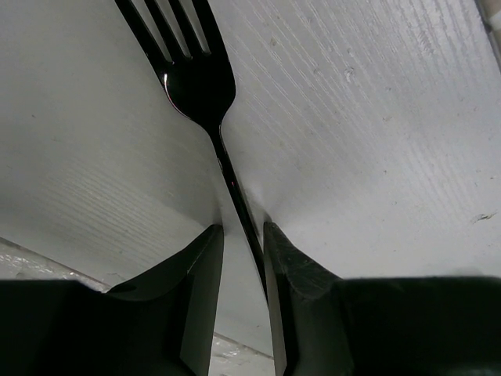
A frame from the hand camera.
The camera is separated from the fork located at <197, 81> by 97 mm.
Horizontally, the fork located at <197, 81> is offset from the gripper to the left.
